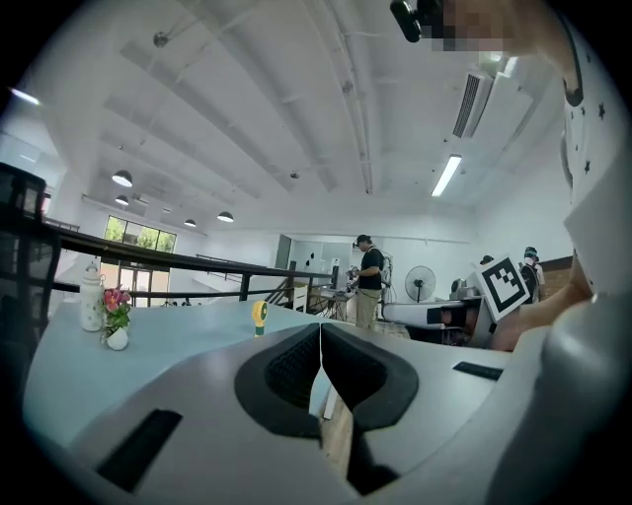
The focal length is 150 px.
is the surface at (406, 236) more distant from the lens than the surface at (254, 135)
yep
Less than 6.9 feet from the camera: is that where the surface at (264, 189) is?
nope
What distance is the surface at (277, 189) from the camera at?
roughly 16.1 feet
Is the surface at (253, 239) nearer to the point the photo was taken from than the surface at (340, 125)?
nope
